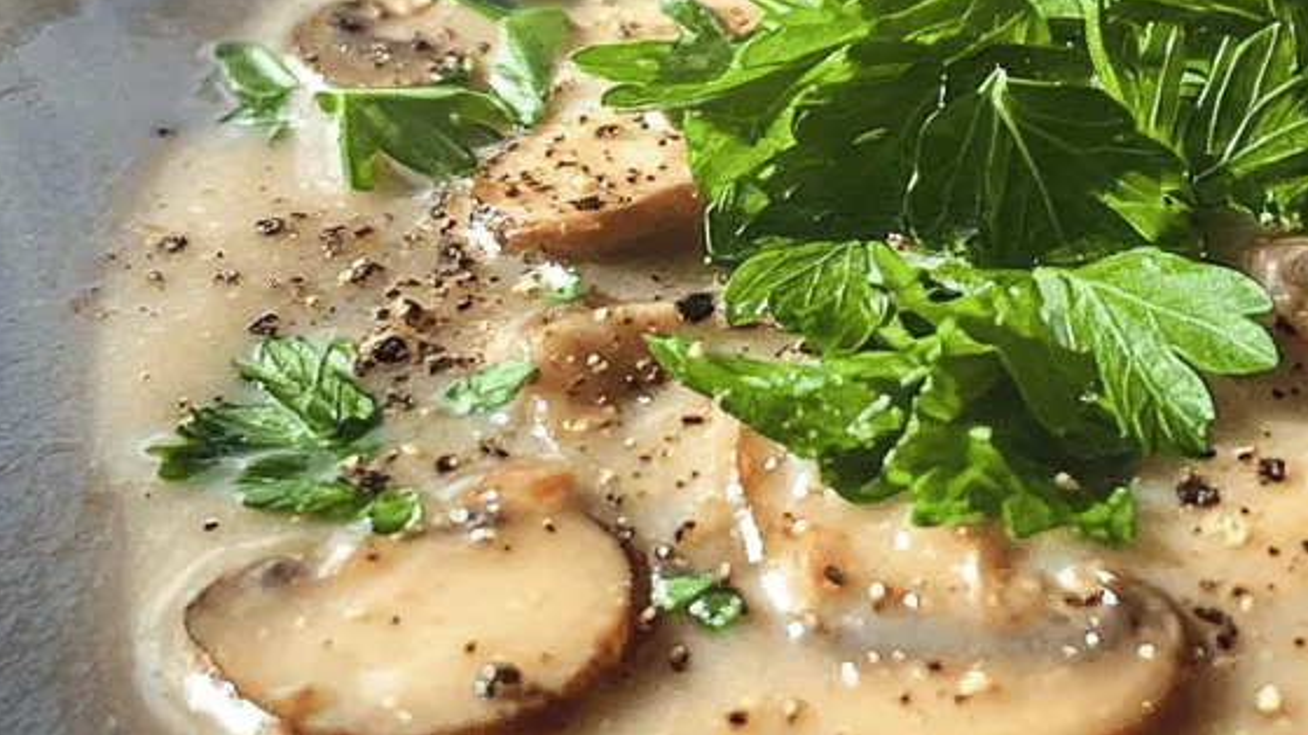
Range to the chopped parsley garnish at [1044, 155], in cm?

39.5 centimeters.

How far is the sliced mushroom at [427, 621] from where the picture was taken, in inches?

14.7 inches or so.

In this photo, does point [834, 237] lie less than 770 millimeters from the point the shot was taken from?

yes

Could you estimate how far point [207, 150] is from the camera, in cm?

About 43.6 centimeters from the camera.

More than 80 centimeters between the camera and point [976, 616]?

no

